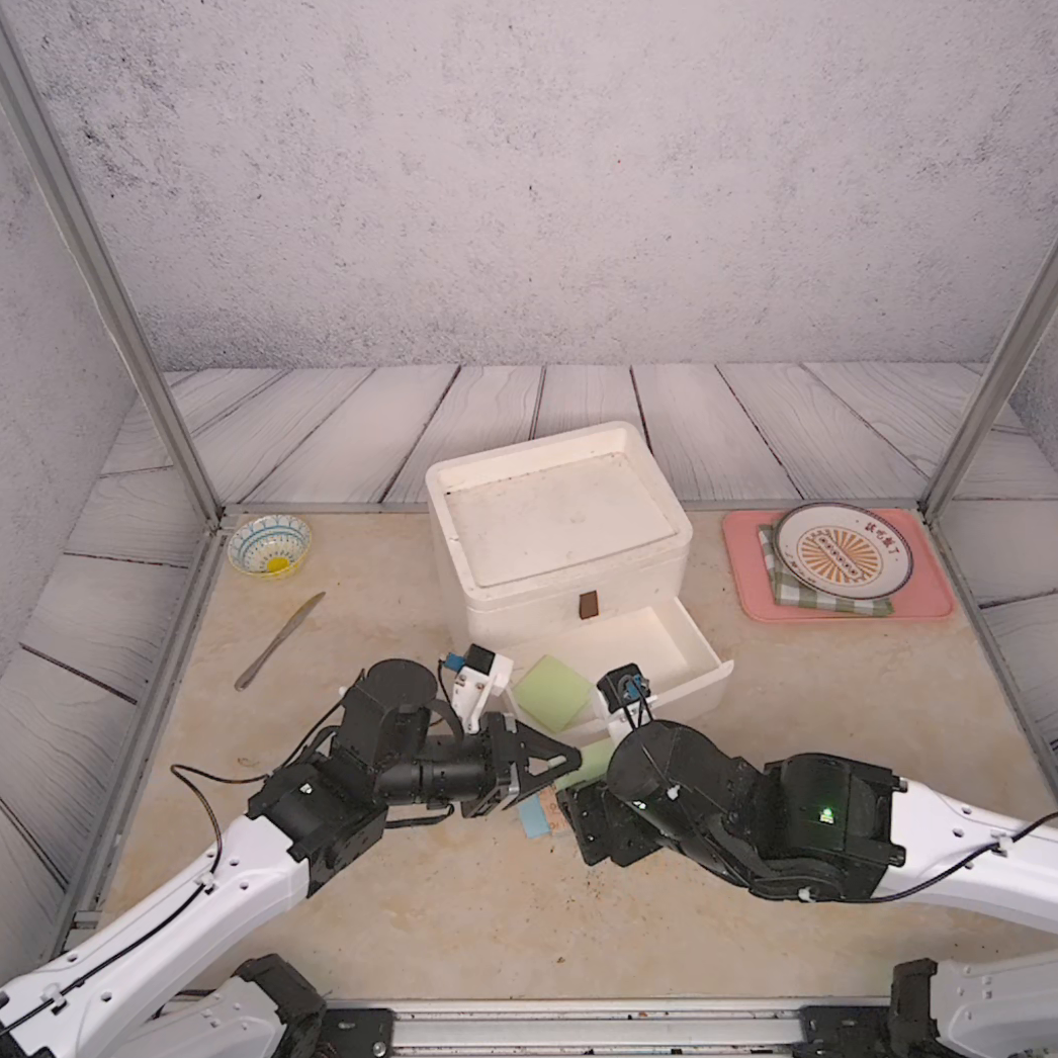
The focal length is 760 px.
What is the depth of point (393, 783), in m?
0.615
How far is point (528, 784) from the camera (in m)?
0.648
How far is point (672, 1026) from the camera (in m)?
0.761
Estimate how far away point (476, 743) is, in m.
0.656
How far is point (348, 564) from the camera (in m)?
1.178
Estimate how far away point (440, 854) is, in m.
0.880
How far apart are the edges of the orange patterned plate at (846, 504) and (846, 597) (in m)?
0.166
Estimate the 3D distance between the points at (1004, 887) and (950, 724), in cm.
61.1
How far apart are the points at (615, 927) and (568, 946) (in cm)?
5.4
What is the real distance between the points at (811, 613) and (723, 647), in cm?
13.8
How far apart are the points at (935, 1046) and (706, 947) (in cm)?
23.8
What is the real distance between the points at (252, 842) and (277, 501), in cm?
83.4
